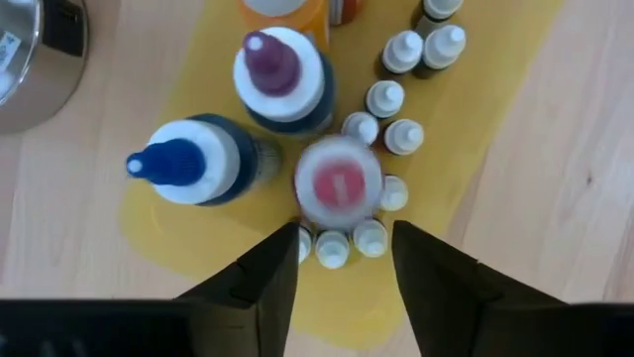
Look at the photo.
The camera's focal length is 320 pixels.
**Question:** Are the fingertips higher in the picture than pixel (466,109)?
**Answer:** No.

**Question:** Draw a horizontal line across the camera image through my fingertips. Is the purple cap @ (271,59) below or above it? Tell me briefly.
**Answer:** The purple cap @ (271,59) appears above the fingertips in the camera image.

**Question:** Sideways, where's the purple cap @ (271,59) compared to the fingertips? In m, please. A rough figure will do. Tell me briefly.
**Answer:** The TCP must translate sideways to align with the purple cap @ (271,59), by 0.02 meters left.

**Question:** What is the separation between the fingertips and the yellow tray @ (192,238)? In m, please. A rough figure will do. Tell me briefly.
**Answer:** Right now, the yellow tray @ (192,238) is 0.14 meters from the gripper tips.

